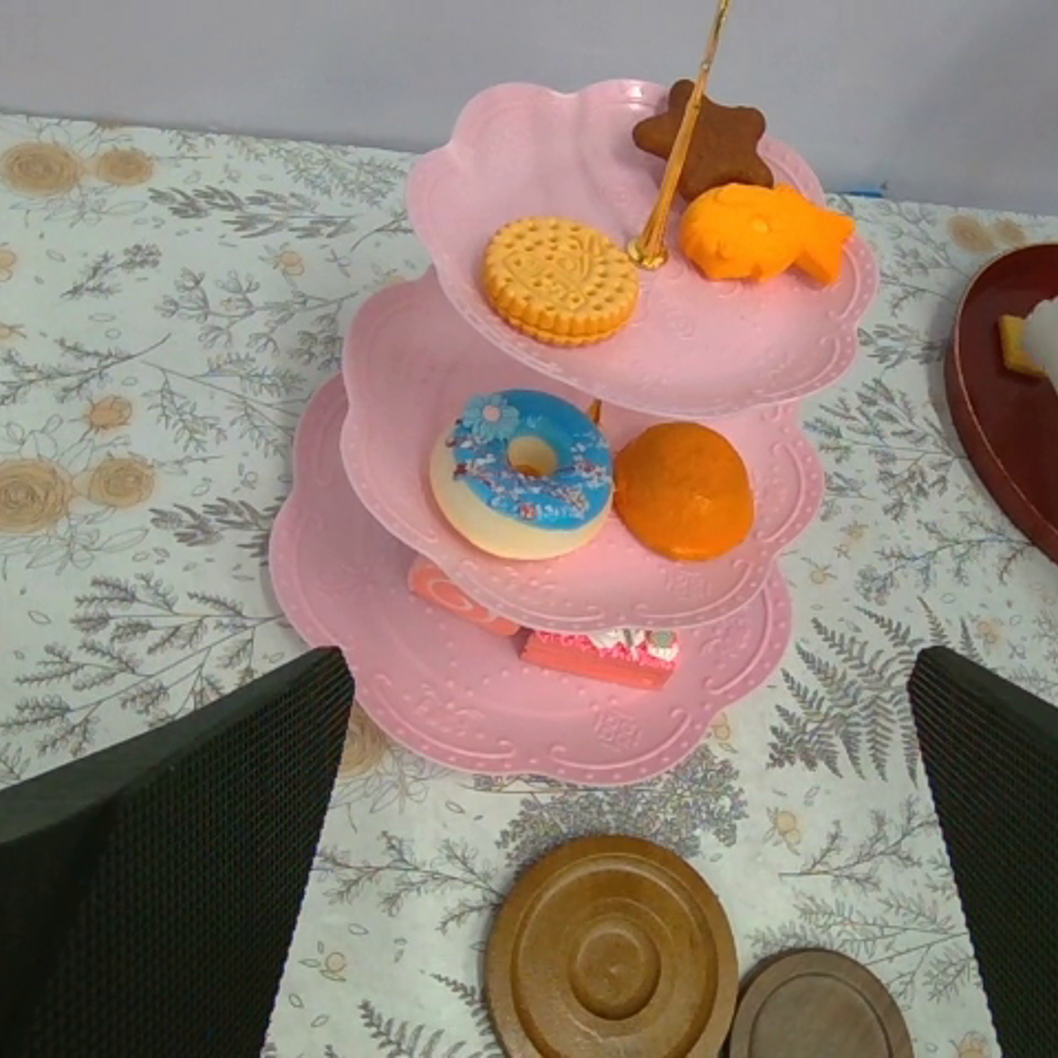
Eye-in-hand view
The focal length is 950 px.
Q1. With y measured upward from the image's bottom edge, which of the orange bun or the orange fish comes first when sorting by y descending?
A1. the orange fish

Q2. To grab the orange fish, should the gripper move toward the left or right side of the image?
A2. right

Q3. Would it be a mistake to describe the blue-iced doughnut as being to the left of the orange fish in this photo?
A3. no

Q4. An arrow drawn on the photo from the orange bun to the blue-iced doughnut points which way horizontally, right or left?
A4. left

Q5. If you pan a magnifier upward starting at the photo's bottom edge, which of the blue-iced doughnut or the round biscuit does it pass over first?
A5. the blue-iced doughnut

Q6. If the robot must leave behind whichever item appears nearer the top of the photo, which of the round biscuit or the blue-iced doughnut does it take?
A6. the blue-iced doughnut

